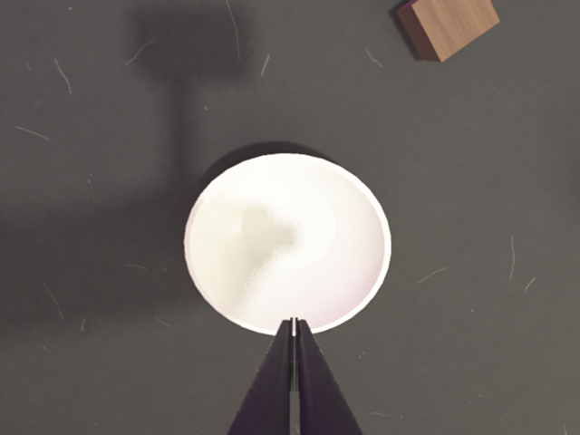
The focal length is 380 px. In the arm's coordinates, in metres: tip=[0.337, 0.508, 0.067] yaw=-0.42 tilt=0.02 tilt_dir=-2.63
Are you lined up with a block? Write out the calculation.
Block: pixel (446, 24)
Where the gripper would land: (295, 208)
Offset right in the image ≈ 0.072 m
Offset up in the image ≈ 0.106 m
Image right, in the arm's axes = (cos(yaw), sin(yaw)) = (cos(-0.42), sin(-0.42)) = (0.913, -0.408)
Image up, in the arm's axes = (-sin(yaw), cos(yaw)) = (0.408, 0.913)
Move = offset right · image right + offset up · image up = 0.072 · (0.913, -0.408) + 0.106 · (0.408, 0.913) = (0.109, 0.067) m
Goal = tip + move = (0.337, 0.508) + (0.109, 0.067) = (0.446, 0.575) m
Distance to move = √(0.109² + 0.067²) = 0.128 m
Lined up (within 0.02 m)? 0.128 ≥ 0.02, so no
